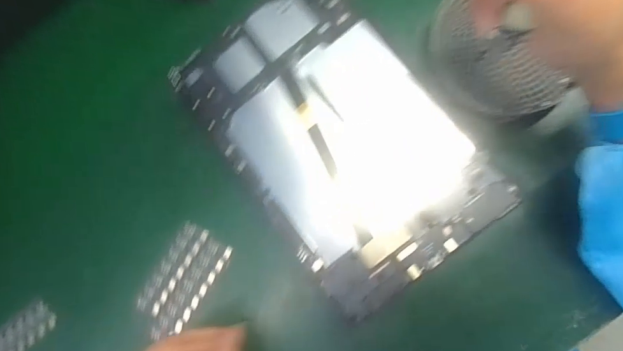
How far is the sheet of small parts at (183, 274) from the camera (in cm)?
31.7
